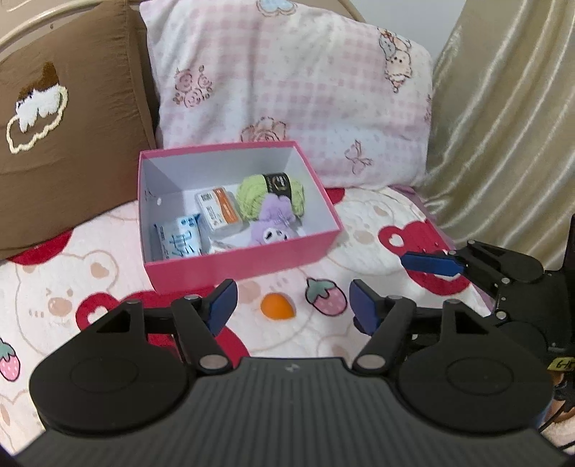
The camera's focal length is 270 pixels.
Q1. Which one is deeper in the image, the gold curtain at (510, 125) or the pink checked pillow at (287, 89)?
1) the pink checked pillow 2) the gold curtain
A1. 2)

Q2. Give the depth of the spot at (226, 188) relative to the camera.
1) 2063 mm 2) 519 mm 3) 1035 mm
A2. 2)

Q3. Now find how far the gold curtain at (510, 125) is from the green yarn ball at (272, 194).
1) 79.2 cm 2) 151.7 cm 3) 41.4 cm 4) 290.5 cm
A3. 1)

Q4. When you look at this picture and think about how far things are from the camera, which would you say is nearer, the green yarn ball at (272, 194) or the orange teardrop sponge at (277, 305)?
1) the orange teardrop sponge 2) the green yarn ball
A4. 1)

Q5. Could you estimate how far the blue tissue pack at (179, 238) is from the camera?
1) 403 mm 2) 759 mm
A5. 1)

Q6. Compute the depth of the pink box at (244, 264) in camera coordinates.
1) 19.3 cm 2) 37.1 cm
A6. 2)

